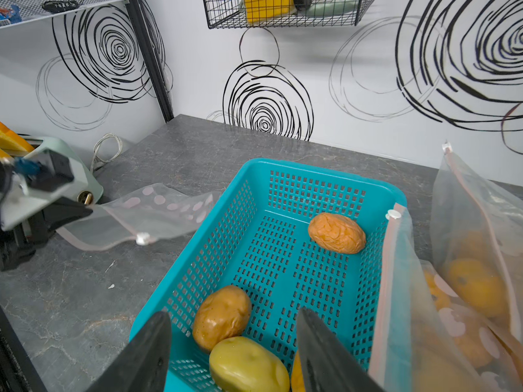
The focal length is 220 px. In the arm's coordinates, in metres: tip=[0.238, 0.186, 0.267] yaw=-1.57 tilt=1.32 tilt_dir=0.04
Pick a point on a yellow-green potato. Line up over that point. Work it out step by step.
Yellow-green potato: pixel (248, 367)
Where the gripper would land: below the image
Error right in the image ~ -0.011 m
Error up in the image ~ 0.027 m
Image right, in the arm's axes = (cos(yaw), sin(yaw)) = (cos(-1.57), sin(-1.57)) = (0.001, -1.000)
Image up, in the arm's axes = (-sin(yaw), cos(yaw)) = (1.000, 0.001)
Move = error right * image right + error up * image up = -0.011 * (0.001, -1.000) + 0.027 * (1.000, 0.001) = (0.027, 0.011) m
Goal = tip + move = (0.238, 0.186) + (0.027, 0.011) = (0.265, 0.197) m
Distance to move = sqrt(0.027**2 + 0.011**2) = 0.029 m
Lined up already (within 0.02 m)? 0.029 >= 0.02, so no
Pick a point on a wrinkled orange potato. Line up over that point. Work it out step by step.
Wrinkled orange potato: pixel (336, 232)
Where the gripper would land: below the image
Error right in the image ~ 0.140 m
Error up in the image ~ 0.197 m
Image right, in the arm's axes = (cos(yaw), sin(yaw)) = (cos(-1.57), sin(-1.57)) = (0.001, -1.000)
Image up, in the arm's axes = (-sin(yaw), cos(yaw)) = (1.000, 0.001)
Move = error right * image right + error up * image up = 0.140 * (0.001, -1.000) + 0.197 * (1.000, 0.001) = (0.197, -0.140) m
Goal = tip + move = (0.238, 0.186) + (0.197, -0.140) = (0.435, 0.046) m
Distance to move = sqrt(0.197**2 + (-0.140)**2) = 0.242 m
Lined up already (within 0.02 m)? 0.242 >= 0.02, so no
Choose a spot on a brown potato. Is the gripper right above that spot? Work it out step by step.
Brown potato: pixel (221, 316)
Where the gripper would land: below the image
Error right in the image ~ -0.045 m
Error up in the image ~ 0.082 m
Image right, in the arm's axes = (cos(yaw), sin(yaw)) = (cos(-1.57), sin(-1.57)) = (0.001, -1.000)
Image up, in the arm's axes = (-sin(yaw), cos(yaw)) = (1.000, 0.001)
Move = error right * image right + error up * image up = -0.045 * (0.001, -1.000) + 0.082 * (1.000, 0.001) = (0.082, 0.045) m
Goal = tip + move = (0.238, 0.186) + (0.082, 0.045) = (0.320, 0.231) m
Distance to move = sqrt(0.082**2 + 0.045**2) = 0.094 m
Lined up (within 0.02 m)? 0.094 >= 0.02, so no
